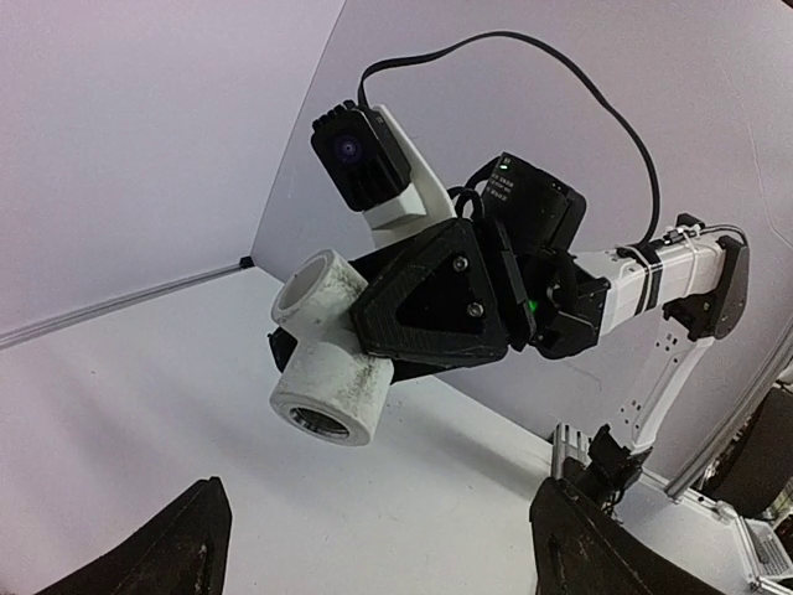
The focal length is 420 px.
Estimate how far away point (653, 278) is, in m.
0.321
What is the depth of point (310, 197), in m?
0.836
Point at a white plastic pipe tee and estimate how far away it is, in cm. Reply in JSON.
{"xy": [331, 389], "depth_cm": 12.9}
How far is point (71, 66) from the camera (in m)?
0.349
